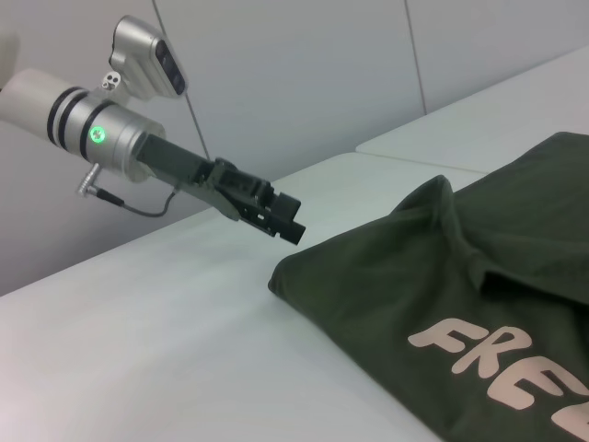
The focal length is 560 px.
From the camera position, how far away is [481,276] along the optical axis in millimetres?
437

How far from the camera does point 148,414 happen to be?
0.397m

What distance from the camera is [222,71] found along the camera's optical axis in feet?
2.800

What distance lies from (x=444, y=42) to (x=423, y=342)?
76.1 cm

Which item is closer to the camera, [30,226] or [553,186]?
[553,186]

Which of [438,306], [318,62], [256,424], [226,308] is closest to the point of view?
[256,424]

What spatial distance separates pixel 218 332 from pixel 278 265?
0.302 ft

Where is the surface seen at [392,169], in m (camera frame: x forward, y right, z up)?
(0.761, 0.126, 0.071)

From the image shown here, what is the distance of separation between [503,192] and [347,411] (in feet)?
1.091

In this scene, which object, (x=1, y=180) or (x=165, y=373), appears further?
(x=1, y=180)

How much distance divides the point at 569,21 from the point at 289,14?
23.03 inches

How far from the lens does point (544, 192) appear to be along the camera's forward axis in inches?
21.74

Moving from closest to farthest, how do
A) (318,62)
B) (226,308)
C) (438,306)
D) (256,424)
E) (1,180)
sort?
(256,424), (438,306), (226,308), (1,180), (318,62)

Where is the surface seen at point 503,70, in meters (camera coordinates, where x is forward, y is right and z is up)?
(1.069, 0.387, 0.288)

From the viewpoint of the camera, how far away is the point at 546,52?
1095mm

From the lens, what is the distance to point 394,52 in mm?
964

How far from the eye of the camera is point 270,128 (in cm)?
90.6

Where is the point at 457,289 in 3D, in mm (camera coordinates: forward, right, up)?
(430, 121, -52)

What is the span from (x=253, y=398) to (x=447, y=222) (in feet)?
0.820

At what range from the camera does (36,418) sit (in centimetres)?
43.3

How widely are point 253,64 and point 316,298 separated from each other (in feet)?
1.687

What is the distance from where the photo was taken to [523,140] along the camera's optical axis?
719 millimetres

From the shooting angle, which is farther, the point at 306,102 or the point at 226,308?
the point at 306,102
